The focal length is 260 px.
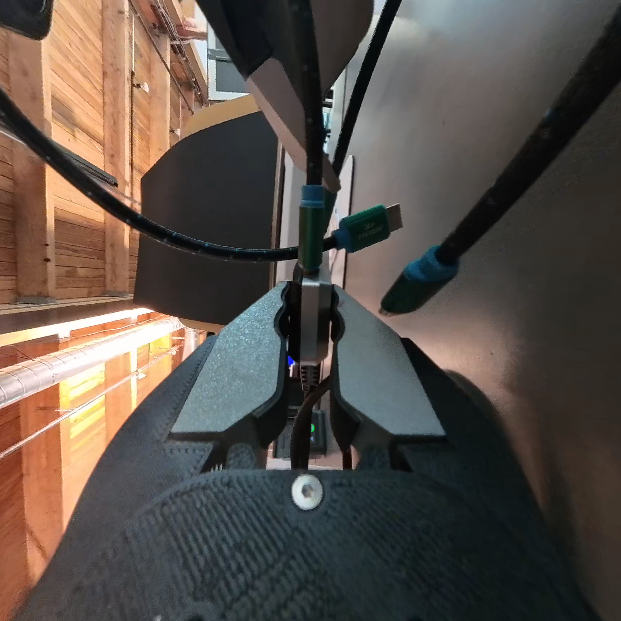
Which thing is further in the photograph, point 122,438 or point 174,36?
point 174,36

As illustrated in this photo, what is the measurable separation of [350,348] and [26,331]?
2283 millimetres

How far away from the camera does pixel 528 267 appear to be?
9.4 cm

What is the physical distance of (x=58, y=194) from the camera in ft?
9.652

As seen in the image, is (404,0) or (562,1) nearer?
(562,1)

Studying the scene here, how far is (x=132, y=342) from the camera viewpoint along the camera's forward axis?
3.153 meters

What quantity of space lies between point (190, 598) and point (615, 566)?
0.100 meters

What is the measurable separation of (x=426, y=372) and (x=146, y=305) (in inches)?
22.54

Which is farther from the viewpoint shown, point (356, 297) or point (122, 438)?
point (356, 297)

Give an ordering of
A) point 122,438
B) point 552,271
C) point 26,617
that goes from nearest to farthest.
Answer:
point 26,617 < point 122,438 < point 552,271

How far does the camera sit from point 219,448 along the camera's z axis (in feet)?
0.204

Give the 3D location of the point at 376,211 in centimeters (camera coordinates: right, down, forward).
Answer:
(3.6, -5.4, 14.2)

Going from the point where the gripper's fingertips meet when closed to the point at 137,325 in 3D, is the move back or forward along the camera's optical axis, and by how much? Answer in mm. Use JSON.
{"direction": "forward", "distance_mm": 3739}

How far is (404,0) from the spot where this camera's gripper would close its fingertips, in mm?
272

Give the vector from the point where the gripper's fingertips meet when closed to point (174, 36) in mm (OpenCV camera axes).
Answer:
(-2353, -4744, 4366)

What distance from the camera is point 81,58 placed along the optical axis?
313.4cm

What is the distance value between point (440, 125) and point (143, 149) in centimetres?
595.7

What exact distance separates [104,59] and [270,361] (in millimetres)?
5523

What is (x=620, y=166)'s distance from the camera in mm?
69

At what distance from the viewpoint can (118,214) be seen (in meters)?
0.104

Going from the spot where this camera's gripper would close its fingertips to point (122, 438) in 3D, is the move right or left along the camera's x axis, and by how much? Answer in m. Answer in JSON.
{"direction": "left", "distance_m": 0.045}

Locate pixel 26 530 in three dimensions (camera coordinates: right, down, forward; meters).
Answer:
(-3.042, 2.357, 2.790)

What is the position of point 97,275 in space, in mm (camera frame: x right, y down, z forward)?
(-2983, -486, 3643)

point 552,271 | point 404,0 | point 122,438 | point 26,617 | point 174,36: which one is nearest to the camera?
point 26,617

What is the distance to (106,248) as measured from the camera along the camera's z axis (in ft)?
12.332

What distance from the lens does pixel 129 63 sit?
3.623 meters
